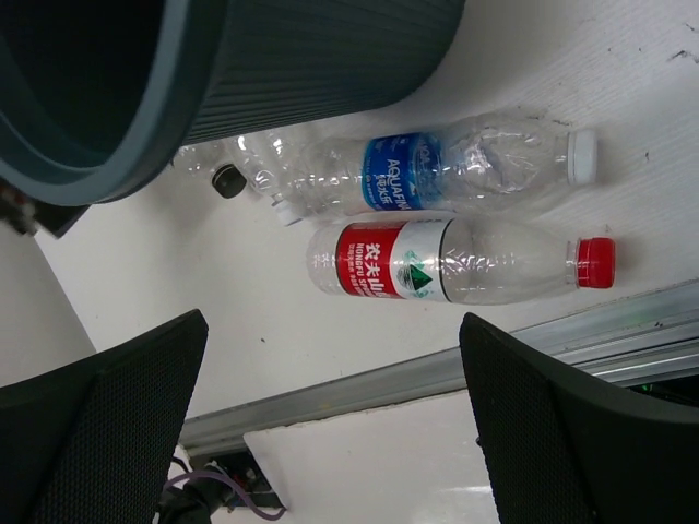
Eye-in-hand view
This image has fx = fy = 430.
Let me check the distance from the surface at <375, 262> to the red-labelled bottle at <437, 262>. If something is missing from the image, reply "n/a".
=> 5.0 centimetres
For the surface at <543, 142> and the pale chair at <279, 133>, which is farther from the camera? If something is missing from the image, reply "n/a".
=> n/a
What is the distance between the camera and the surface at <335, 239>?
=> 34.9 centimetres
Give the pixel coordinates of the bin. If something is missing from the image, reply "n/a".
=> <328, 55>
